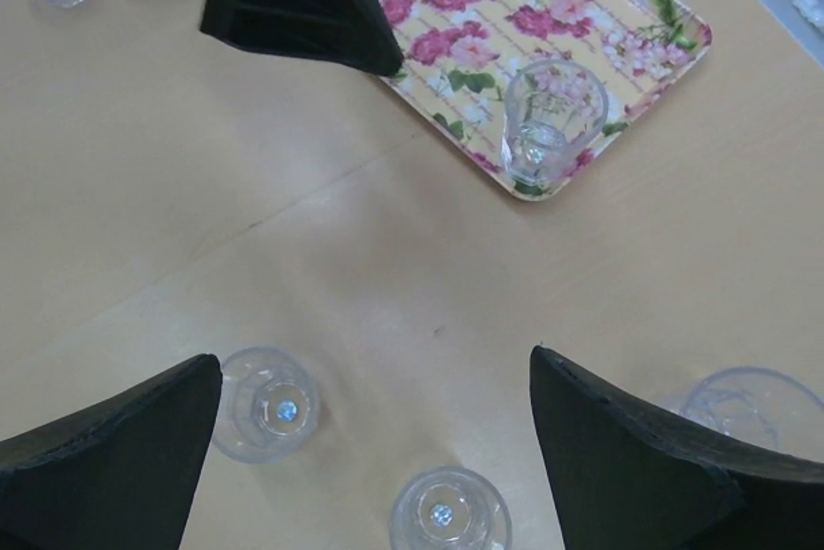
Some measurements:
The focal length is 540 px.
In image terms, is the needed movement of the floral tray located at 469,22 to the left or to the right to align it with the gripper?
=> Left
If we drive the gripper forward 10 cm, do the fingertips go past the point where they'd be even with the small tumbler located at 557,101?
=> No
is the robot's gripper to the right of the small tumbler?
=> No
